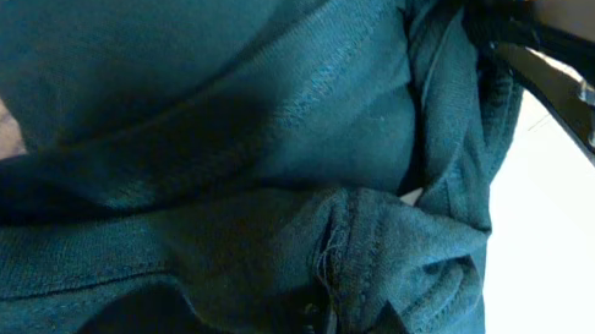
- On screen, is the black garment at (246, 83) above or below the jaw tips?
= above
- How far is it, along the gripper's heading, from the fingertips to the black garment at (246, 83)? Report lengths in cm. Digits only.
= 6.6
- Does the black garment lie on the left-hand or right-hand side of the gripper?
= left
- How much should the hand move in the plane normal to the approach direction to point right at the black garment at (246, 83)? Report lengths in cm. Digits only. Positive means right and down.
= (-3.6, -3.6)
